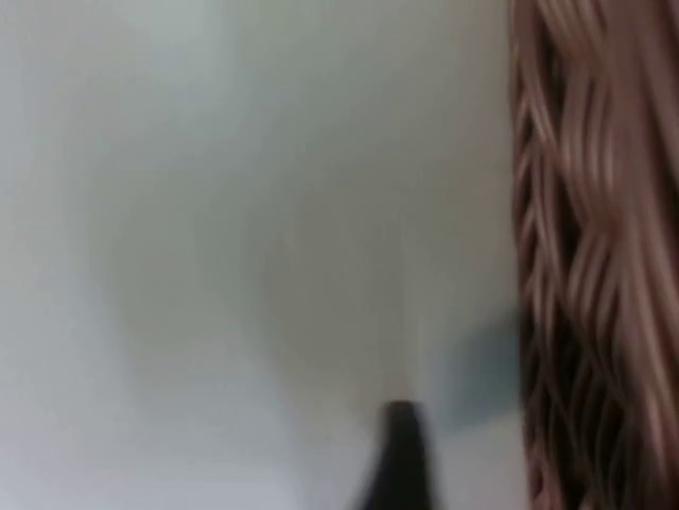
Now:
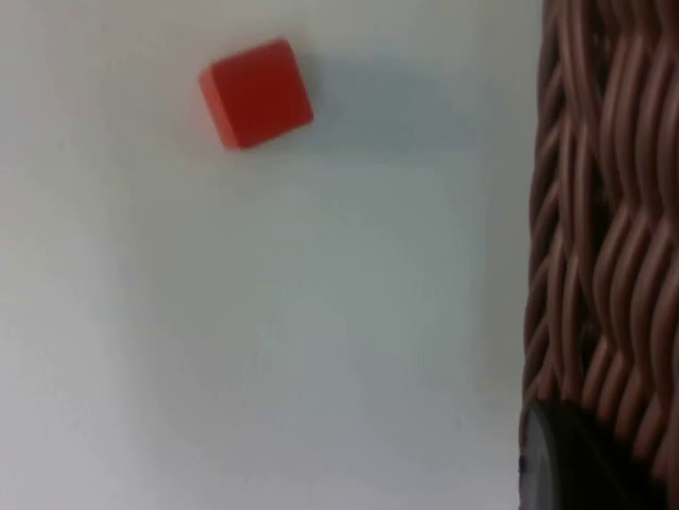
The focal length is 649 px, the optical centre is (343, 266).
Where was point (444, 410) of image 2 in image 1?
out of view
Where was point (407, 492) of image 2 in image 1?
out of view
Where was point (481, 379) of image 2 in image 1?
out of view
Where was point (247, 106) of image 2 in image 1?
out of view
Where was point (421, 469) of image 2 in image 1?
out of view
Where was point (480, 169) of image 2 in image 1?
out of view
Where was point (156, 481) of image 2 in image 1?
out of view
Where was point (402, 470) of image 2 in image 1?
out of view
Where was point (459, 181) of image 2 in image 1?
out of view
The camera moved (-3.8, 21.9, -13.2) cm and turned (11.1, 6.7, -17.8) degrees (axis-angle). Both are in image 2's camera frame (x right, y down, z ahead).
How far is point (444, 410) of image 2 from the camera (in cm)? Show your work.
In image 1: out of view, so can't triangulate
Depth by eye ≈ 30.6 cm
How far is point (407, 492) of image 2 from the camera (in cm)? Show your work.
In image 1: out of view, so can't triangulate
Depth by eye ≈ 30.5 cm
